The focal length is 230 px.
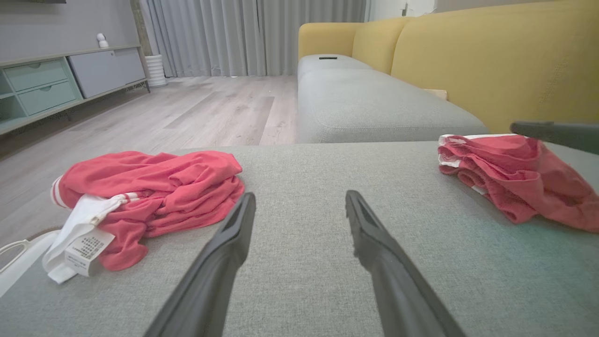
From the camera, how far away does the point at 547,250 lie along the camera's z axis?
223 mm

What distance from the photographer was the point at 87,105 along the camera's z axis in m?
2.215

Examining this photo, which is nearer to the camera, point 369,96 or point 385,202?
point 385,202

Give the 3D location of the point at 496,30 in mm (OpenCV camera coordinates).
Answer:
(646, -486, 709)

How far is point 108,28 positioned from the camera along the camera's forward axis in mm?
2414

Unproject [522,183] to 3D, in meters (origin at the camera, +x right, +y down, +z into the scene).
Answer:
(0.236, 0.006, 0.232)

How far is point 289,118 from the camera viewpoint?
178.9 centimetres

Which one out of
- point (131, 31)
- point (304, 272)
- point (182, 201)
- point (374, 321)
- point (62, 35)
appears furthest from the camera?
point (131, 31)

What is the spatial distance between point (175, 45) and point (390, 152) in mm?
4086

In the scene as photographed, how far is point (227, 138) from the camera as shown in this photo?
147.2 cm

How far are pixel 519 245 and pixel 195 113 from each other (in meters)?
2.099

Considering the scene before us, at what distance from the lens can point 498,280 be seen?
0.202 meters

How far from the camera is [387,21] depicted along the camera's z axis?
1.703 metres

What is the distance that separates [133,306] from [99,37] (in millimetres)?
3266

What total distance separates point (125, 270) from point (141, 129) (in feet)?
5.808

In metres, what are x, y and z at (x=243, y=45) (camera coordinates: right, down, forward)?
(-0.839, -1.997, 3.397)

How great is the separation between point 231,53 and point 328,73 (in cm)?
278.3

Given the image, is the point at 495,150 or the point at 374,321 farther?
the point at 495,150

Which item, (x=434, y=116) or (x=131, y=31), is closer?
(x=434, y=116)

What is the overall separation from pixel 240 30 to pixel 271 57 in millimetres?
563

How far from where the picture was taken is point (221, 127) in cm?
163.6

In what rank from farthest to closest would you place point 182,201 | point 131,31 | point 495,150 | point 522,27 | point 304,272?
point 131,31 > point 522,27 > point 495,150 > point 182,201 > point 304,272

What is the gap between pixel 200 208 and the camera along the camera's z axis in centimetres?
25.8
